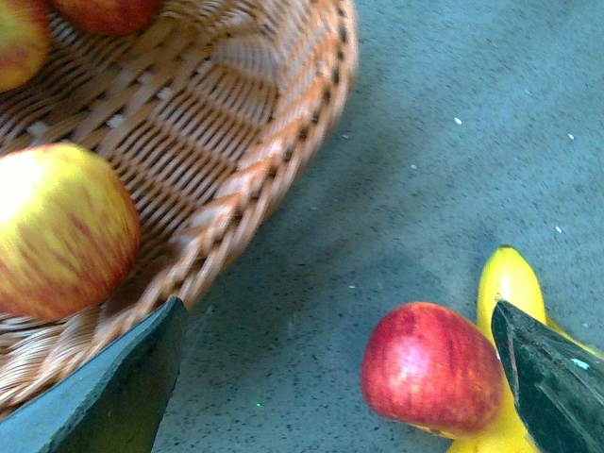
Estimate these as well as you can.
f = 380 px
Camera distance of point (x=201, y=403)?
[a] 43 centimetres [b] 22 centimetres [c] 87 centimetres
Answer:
[b]
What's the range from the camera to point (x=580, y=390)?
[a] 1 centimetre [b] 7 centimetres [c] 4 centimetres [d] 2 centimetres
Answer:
[b]
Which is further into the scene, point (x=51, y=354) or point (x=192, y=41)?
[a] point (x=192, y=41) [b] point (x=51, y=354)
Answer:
[a]
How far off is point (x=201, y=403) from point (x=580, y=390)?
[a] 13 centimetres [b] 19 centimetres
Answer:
[b]
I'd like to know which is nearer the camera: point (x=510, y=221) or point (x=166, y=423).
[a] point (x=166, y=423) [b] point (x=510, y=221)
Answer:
[a]
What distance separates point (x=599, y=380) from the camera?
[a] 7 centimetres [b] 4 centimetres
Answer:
[a]
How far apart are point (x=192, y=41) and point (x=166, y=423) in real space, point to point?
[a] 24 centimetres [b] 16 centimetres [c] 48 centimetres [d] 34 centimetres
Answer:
[a]
